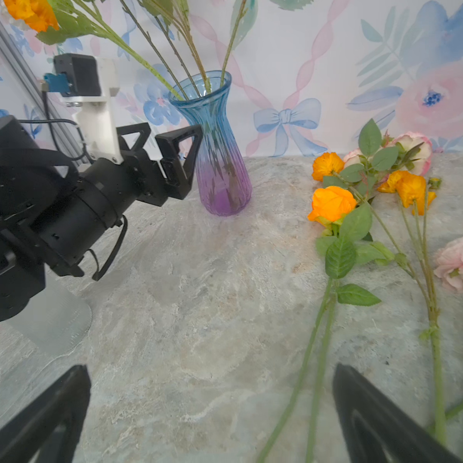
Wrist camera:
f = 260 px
sideways alignment to the vase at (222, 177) (cm; count right as positive): +2.4
end effector to the vase axial (cm): 40.1
